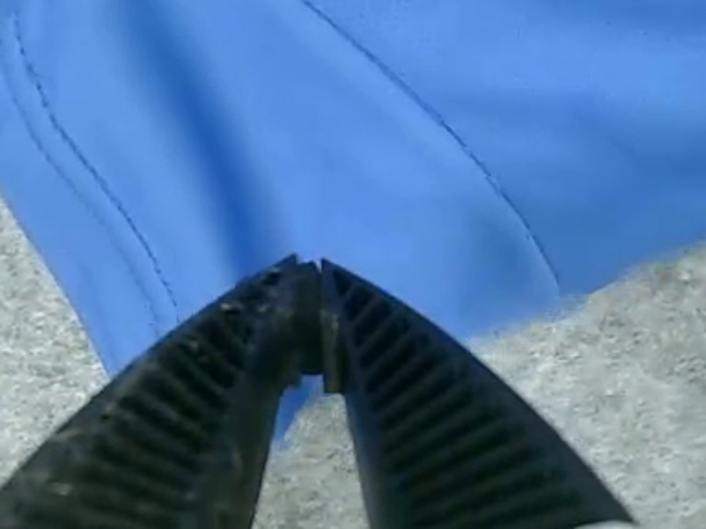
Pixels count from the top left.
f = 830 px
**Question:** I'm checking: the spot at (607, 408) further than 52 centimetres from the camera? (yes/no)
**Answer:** No.

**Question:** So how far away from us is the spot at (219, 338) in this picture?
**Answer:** About 11.3 centimetres.

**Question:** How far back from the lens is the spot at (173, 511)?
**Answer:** About 8.8 centimetres.

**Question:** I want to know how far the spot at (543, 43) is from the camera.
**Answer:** About 16.9 centimetres.

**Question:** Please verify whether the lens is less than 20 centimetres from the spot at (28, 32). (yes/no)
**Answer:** Yes.

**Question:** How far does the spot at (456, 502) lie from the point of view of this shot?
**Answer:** About 8.9 centimetres.

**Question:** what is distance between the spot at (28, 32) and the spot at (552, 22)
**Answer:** About 10.5 centimetres.

